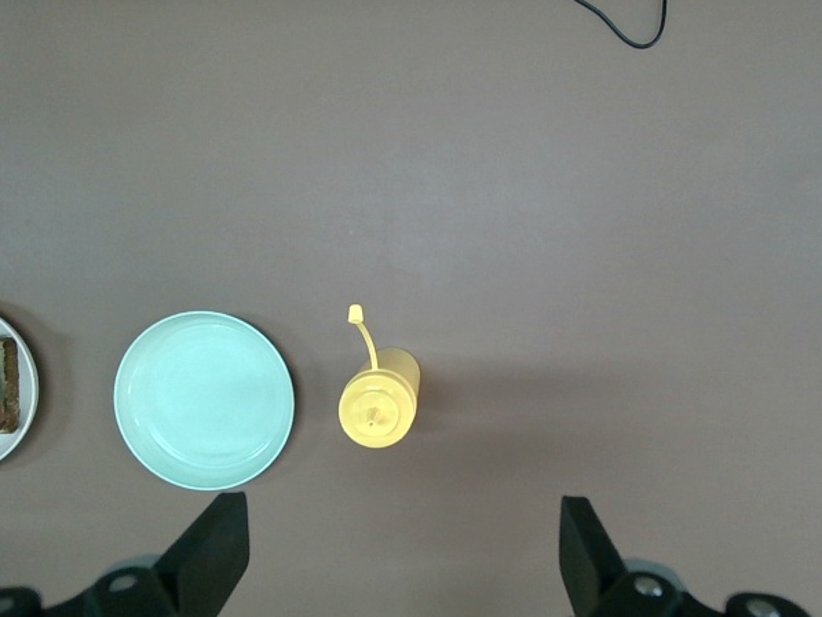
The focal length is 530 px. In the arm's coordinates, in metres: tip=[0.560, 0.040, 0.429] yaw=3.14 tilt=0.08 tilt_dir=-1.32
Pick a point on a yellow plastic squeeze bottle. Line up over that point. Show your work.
Yellow plastic squeeze bottle: pixel (377, 401)
Spot straight below the gripper: (438, 353)
Error right in the image ≈ -0.045 m
Error up in the image ≈ -0.018 m
Image right, in the arm's axes = (cos(yaw), sin(yaw)) = (cos(3.14), sin(3.14)) = (-1.000, 0.002)
Image up, in the arm's axes = (-sin(yaw), cos(yaw)) = (-0.002, -1.000)
Move = error right * image right + error up * image up = -0.045 * (-1.000, 0.002) + (-0.018) * (-0.002, -1.000) = (0.045, 0.018) m
New position = tip + move = (0.560, 0.040) + (0.045, 0.018) = (0.605, 0.058) m
Length of the move = sqrt(0.045^2 + 0.018^2) = 0.048 m
Already lined up (within 0.02 m)? 0.048 >= 0.02, so no
